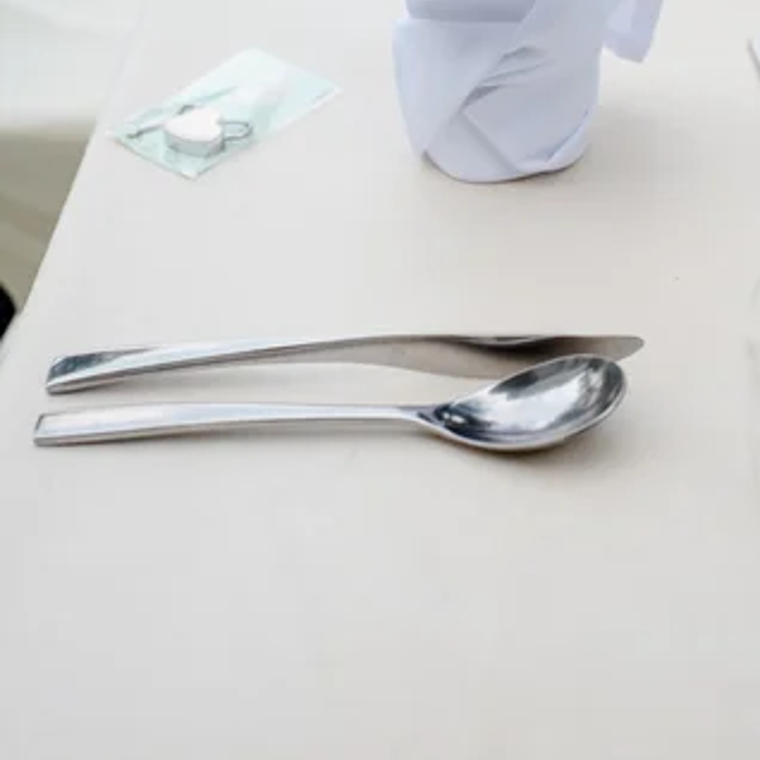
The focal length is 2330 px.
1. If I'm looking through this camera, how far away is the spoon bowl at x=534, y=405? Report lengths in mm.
about 863 mm
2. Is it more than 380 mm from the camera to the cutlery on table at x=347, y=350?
yes
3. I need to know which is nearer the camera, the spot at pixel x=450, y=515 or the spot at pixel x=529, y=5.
the spot at pixel x=450, y=515
